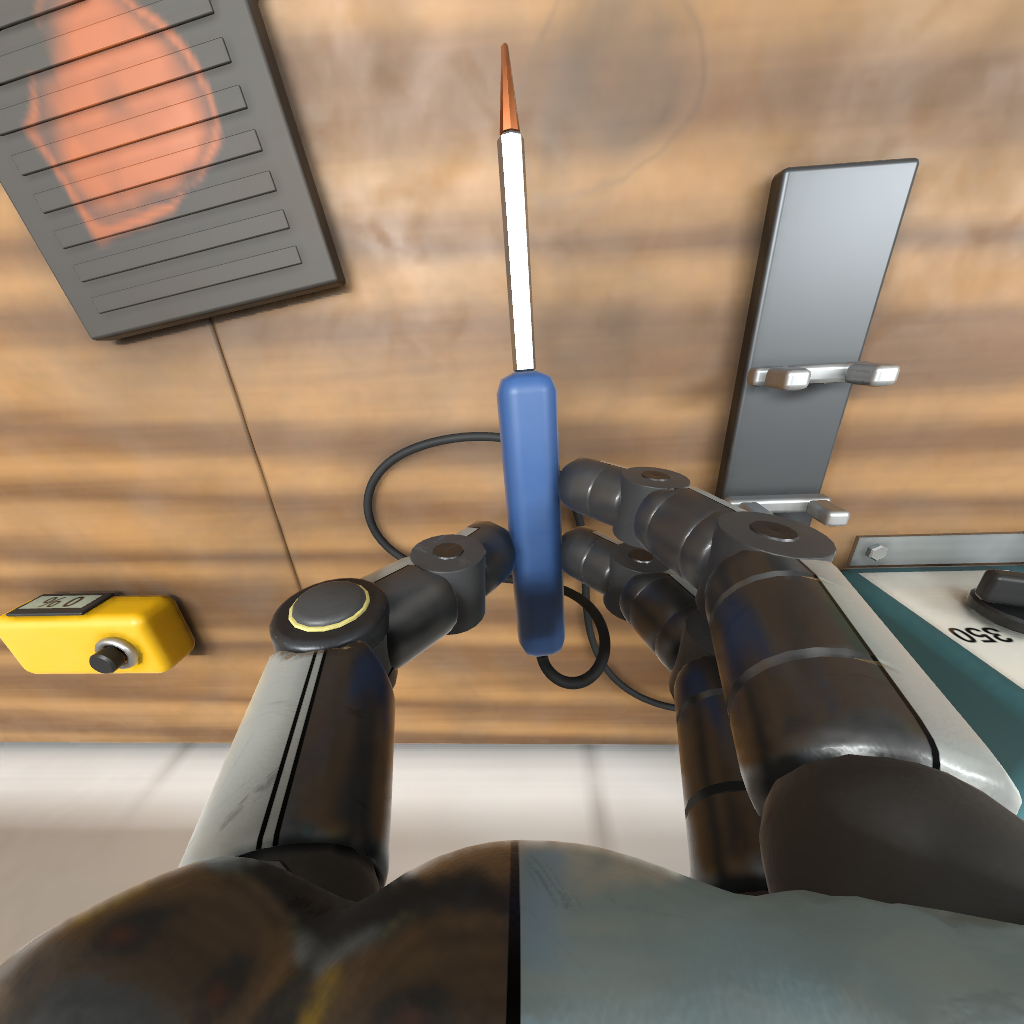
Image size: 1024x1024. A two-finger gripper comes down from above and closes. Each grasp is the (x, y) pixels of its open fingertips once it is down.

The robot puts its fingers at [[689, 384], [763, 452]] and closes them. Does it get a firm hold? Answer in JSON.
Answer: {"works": false, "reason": "misses"}

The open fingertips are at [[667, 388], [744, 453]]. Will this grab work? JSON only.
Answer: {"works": false, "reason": "misses"}

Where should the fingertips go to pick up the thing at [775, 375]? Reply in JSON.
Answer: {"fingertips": [[759, 406], [772, 342]]}

